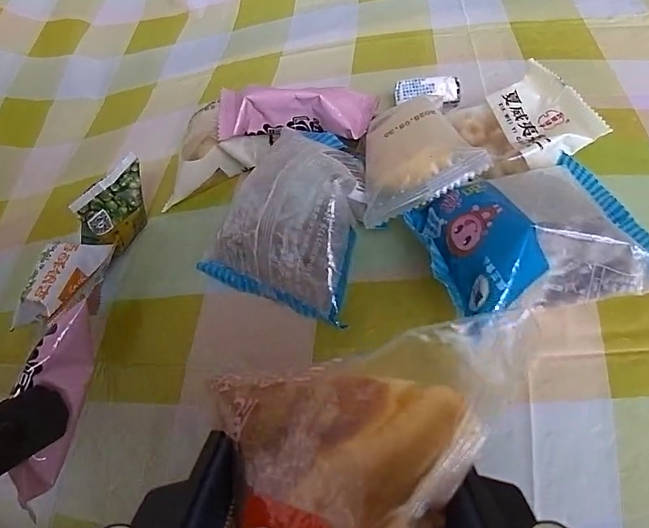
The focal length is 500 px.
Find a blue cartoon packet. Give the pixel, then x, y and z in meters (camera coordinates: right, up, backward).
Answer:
(476, 242), at (0.050, 0.008, -0.158)

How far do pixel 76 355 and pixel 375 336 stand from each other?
111 millimetres

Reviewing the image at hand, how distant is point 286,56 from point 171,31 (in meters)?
0.16

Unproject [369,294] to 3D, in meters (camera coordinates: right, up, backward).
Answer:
(0.019, -0.012, -0.204)

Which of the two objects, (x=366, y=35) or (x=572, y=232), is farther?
(x=366, y=35)

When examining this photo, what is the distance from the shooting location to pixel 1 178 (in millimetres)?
362

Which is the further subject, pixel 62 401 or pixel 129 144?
pixel 129 144

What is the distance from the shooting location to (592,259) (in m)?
0.15

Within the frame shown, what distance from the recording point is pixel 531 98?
0.711 ft

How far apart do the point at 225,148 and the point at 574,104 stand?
173mm

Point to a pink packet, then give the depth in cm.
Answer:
(296, 112), 24.3 cm

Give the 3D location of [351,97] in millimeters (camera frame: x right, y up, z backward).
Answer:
(13, 86, -245)

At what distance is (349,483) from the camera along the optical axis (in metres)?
0.09

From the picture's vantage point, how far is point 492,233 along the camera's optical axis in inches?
6.10

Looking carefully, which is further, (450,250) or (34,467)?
(450,250)

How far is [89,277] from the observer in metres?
0.24

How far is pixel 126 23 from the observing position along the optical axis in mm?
447

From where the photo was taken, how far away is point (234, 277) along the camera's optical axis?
0.22 meters

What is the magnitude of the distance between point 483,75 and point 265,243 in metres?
0.18
